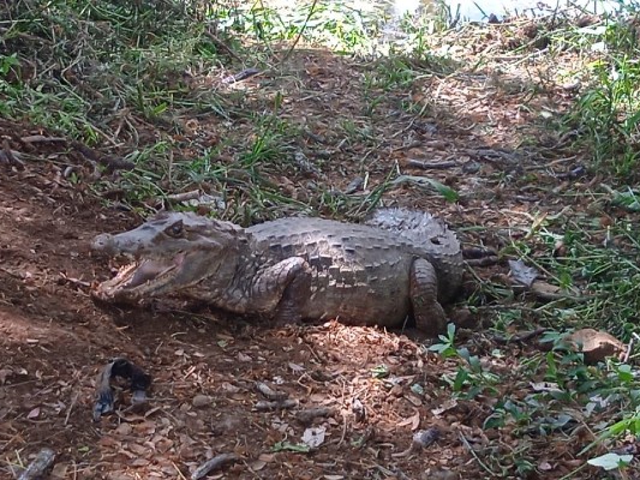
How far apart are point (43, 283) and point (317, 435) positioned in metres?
1.24

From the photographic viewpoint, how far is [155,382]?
330cm

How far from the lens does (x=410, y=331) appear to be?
459 centimetres

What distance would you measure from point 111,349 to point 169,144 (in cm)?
214

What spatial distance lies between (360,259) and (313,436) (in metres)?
1.38

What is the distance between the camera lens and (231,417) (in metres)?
3.19

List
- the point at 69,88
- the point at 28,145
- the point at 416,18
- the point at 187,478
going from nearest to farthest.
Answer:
the point at 187,478
the point at 28,145
the point at 69,88
the point at 416,18

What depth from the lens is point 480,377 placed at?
3379mm

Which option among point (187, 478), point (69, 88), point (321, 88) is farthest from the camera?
point (321, 88)

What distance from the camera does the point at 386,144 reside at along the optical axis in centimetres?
608

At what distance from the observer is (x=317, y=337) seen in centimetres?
402

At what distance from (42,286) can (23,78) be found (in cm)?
219

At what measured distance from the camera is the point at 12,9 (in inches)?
225

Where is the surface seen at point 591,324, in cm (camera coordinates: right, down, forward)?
(119, 37, 410)

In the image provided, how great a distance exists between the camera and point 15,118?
4.81m

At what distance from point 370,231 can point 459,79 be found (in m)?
2.78

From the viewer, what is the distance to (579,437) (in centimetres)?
310

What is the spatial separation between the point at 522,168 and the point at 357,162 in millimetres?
1041

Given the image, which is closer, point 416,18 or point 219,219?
point 219,219

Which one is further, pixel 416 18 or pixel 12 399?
pixel 416 18

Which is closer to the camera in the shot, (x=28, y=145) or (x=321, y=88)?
(x=28, y=145)

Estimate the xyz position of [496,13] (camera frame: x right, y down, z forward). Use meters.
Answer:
(1.57, -2.02, 8.34)

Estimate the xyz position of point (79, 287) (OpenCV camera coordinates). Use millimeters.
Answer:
(-950, 188, 3740)
